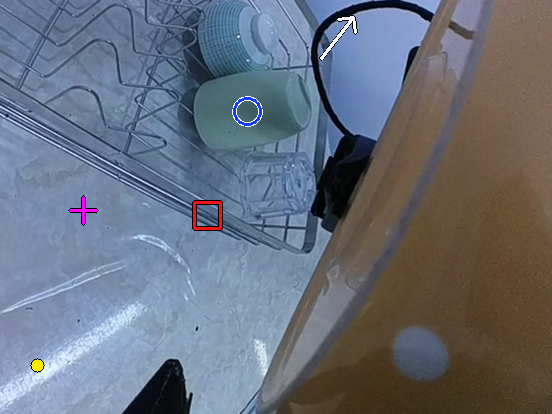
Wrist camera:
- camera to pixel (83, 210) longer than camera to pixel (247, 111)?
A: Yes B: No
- B
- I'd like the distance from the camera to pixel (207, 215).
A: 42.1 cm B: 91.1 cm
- A
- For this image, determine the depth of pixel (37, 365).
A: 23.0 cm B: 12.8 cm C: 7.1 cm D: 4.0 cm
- A
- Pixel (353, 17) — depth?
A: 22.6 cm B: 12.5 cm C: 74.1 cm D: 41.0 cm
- C
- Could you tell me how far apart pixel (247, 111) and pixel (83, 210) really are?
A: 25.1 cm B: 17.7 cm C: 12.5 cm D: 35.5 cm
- B
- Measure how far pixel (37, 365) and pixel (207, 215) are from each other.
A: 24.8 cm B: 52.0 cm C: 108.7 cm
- A
